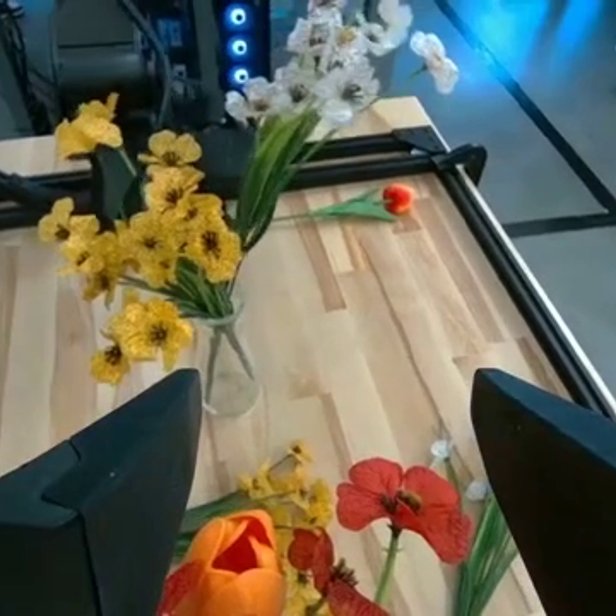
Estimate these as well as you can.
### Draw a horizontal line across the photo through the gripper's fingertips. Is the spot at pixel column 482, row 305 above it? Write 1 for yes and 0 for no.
1

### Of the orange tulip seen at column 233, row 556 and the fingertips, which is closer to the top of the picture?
the fingertips

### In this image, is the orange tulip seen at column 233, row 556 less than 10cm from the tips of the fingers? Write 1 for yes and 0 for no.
1

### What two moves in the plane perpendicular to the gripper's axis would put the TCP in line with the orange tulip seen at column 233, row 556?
2.7cm left, 5.6cm down

